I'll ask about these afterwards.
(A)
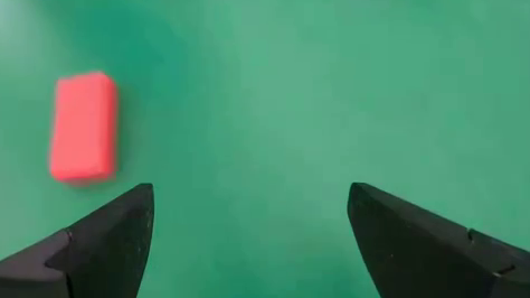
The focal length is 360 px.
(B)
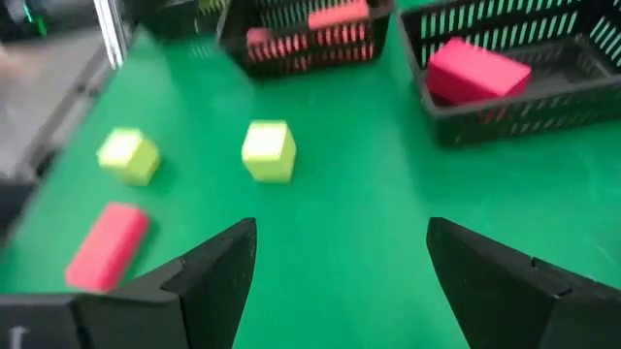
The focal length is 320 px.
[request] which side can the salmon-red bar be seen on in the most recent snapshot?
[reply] left
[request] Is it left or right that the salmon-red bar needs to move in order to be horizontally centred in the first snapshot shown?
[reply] right
